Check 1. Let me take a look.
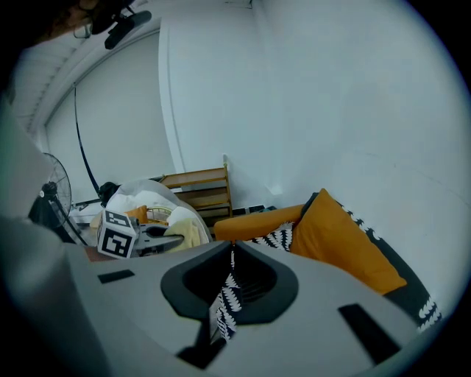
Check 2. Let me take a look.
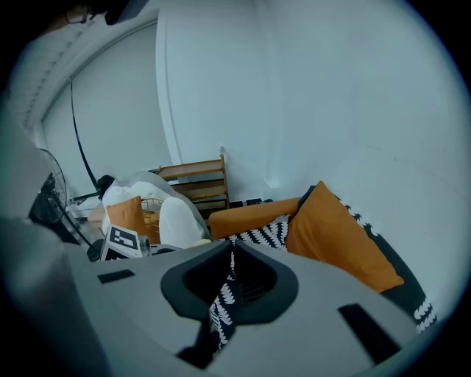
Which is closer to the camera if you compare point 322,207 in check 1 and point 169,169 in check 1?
point 322,207 in check 1
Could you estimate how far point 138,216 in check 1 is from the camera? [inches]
15.8 inches
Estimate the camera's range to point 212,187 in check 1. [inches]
50.8 inches
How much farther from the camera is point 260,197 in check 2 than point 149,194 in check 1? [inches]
36.5 inches
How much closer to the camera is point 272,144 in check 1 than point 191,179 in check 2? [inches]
6.5 inches
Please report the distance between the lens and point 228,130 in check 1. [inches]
40.7 inches
